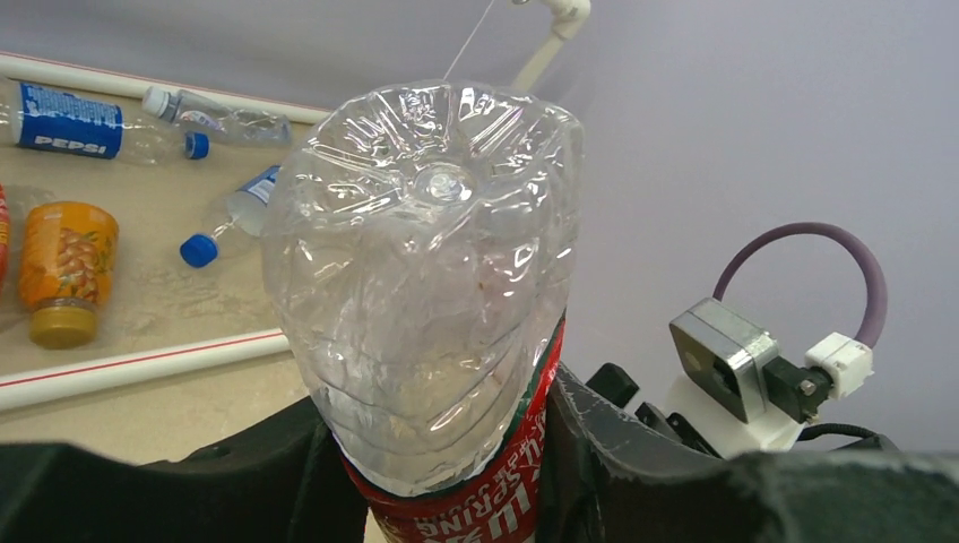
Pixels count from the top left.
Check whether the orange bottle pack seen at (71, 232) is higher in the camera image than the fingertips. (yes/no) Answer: yes
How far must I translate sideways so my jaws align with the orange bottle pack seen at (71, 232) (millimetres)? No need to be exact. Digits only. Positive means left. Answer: +331
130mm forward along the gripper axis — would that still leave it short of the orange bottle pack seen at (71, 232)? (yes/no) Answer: yes
